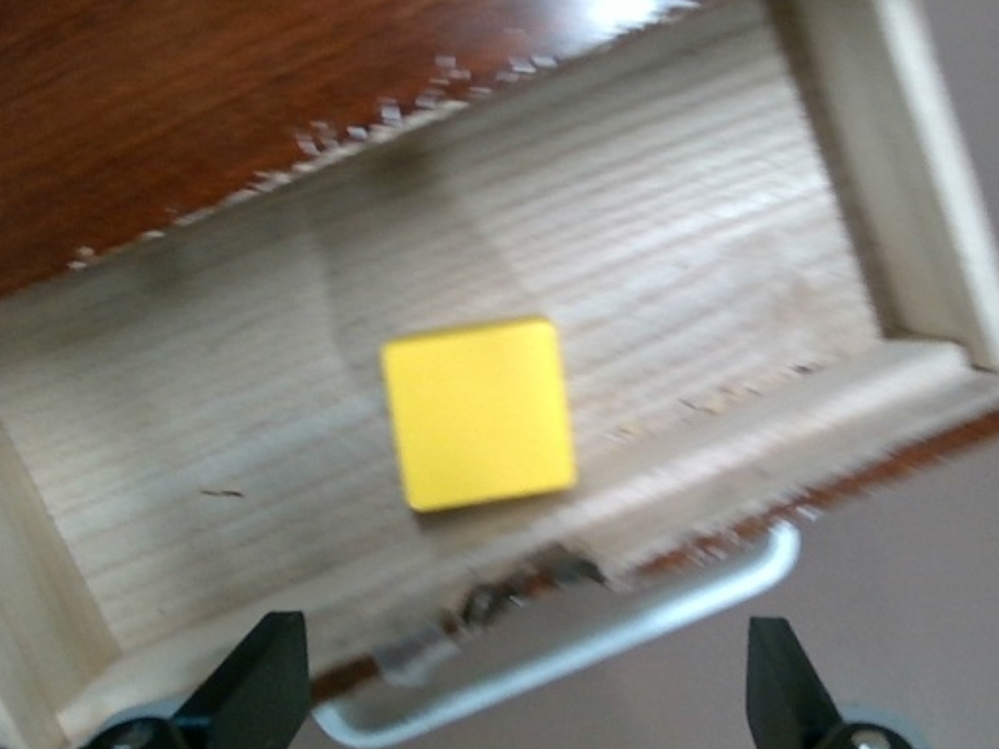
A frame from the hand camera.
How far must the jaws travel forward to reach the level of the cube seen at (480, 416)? 5.9 centimetres
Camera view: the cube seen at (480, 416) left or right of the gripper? Left
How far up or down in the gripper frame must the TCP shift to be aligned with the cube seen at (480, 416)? 3.7 centimetres up
